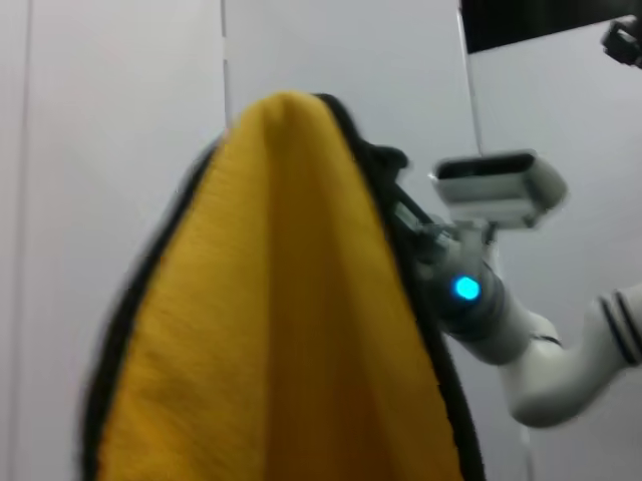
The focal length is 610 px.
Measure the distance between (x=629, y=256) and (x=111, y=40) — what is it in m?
1.117

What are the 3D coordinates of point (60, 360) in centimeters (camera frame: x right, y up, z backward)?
(-26.0, -12.0, -63.1)

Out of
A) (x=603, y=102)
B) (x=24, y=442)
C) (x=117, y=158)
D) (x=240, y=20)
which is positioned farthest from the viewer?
(x=603, y=102)

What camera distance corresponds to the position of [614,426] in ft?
3.990

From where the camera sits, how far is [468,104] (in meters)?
0.905

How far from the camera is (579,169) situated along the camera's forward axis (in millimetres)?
1429

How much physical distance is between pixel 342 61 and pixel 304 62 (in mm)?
68

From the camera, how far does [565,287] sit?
4.456 feet

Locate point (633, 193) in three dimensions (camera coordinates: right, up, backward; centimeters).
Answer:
(70.6, 11.0, -136.5)

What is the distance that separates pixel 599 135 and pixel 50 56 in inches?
47.82

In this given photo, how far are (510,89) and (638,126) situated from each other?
31.6cm

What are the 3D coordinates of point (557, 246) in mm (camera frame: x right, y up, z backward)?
(549, -6, -1392)

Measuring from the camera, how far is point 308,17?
41.60 inches

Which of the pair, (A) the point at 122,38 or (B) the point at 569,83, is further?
(B) the point at 569,83

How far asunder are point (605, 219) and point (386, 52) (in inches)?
27.76

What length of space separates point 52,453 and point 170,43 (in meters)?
0.614

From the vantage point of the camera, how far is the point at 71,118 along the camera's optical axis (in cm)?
71.0

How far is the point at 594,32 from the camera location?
1.542 m

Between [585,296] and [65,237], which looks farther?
[585,296]

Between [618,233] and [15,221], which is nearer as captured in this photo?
[15,221]

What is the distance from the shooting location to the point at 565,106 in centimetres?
149.7

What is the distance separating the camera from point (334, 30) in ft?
3.378

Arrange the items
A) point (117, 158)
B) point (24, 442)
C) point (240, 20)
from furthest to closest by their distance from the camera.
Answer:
point (240, 20) > point (117, 158) > point (24, 442)
